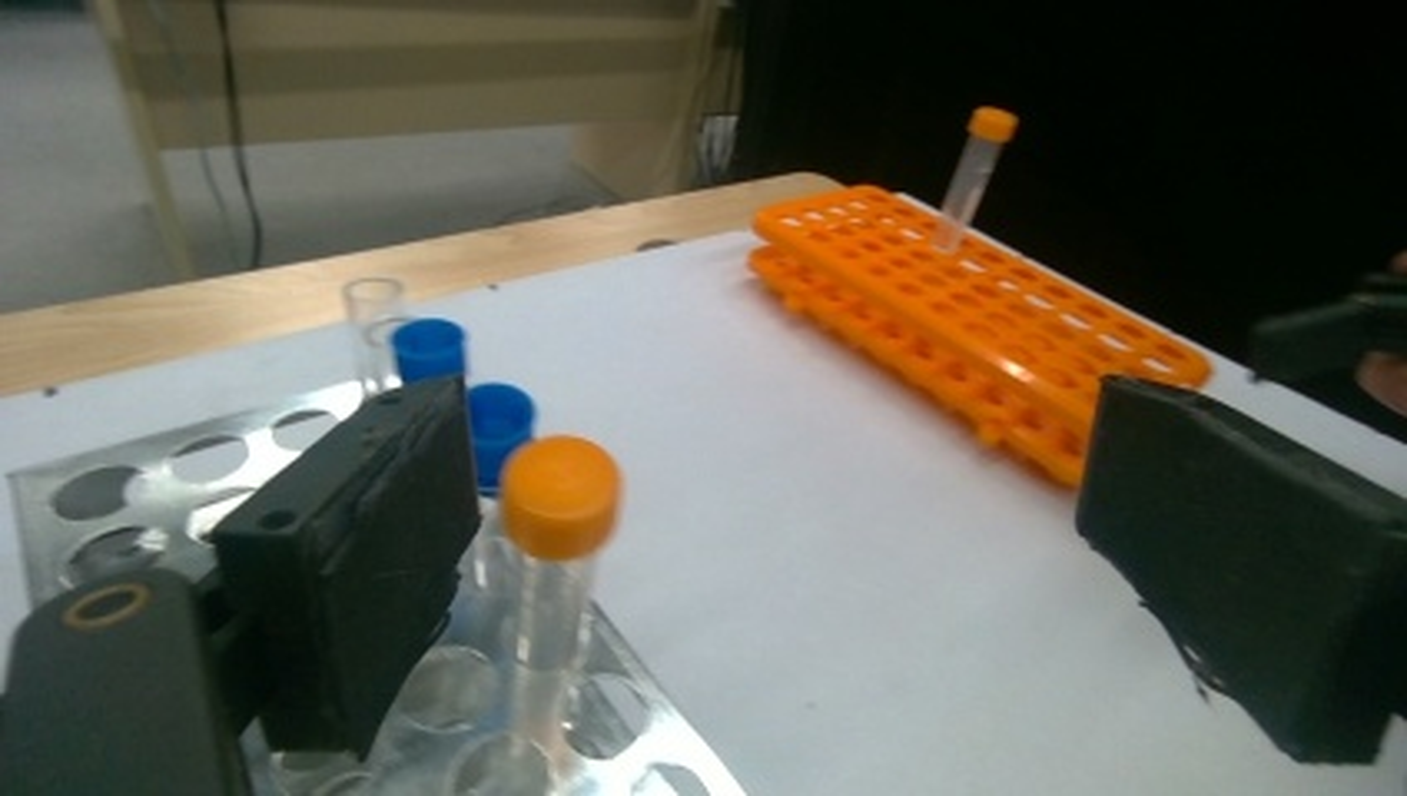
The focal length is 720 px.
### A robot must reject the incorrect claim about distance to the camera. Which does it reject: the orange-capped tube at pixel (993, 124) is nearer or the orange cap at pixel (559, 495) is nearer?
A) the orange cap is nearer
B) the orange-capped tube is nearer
B)

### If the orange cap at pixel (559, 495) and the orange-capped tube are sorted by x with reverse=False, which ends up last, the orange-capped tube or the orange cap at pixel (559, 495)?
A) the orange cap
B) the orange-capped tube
B)

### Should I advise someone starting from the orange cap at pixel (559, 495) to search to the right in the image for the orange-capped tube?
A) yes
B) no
A)

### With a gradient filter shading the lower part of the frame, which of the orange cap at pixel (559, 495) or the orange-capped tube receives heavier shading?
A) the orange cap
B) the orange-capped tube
A)

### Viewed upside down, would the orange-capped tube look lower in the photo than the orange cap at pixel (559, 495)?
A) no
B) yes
B)

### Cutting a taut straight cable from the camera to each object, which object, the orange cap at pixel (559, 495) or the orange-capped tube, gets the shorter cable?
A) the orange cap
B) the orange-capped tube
A)

